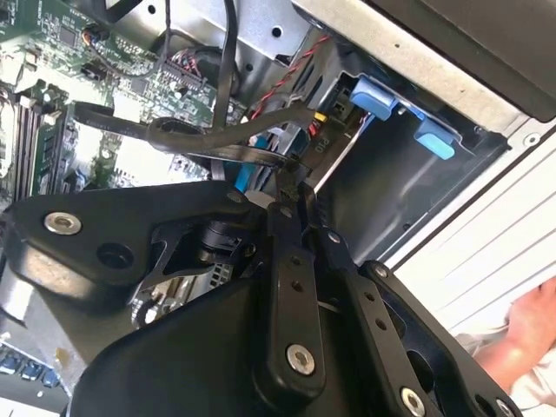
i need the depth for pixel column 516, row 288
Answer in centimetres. 41
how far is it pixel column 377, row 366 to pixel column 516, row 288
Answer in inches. 17
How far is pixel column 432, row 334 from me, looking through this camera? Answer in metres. 0.09
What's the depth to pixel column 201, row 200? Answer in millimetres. 101
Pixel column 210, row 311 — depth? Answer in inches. 3
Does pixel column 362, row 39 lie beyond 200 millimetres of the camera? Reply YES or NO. NO.
